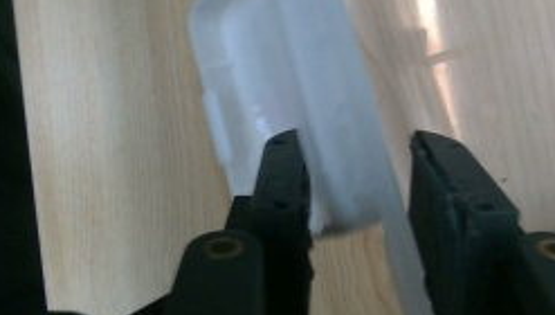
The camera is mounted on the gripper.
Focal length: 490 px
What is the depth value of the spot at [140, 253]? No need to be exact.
19 centimeters

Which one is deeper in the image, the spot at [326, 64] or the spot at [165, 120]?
the spot at [165, 120]

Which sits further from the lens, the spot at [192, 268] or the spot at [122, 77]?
the spot at [122, 77]

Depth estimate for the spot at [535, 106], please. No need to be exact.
17 centimeters

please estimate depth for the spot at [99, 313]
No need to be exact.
19 centimeters

